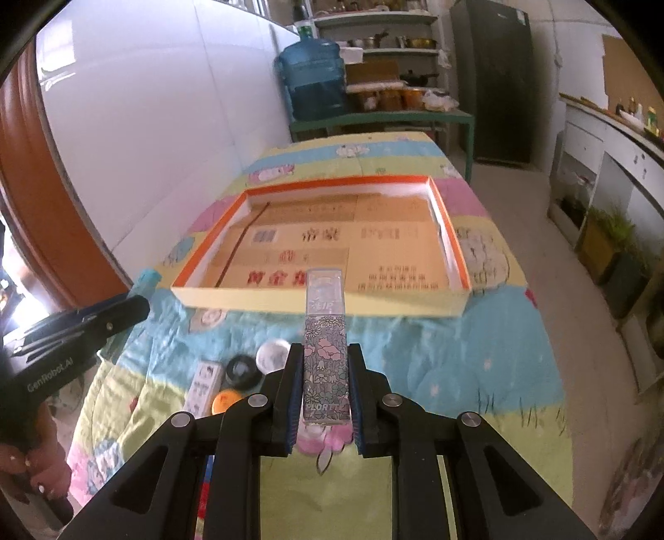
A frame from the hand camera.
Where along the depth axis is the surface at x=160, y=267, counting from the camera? 0.346 m.
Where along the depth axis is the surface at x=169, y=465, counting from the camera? 0.042 m.
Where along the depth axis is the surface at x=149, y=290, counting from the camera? 0.161 m.
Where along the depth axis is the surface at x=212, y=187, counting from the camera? 0.495 m.
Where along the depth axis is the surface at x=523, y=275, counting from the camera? 0.218 m.
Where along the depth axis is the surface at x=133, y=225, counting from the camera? 0.301 m.
